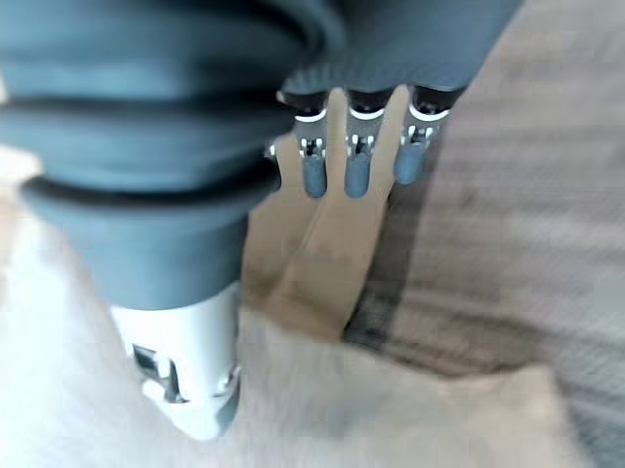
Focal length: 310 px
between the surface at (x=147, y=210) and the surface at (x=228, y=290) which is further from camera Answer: surface at (x=228, y=290)
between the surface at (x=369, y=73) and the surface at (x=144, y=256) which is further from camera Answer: surface at (x=369, y=73)
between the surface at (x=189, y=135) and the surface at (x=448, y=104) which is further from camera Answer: surface at (x=448, y=104)
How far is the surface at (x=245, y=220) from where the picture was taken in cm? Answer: 6.8
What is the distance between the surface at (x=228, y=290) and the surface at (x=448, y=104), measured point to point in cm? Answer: 12.3
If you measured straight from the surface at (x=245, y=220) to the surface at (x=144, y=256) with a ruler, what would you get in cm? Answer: 2.2
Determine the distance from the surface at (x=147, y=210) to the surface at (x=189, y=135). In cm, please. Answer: 1.4
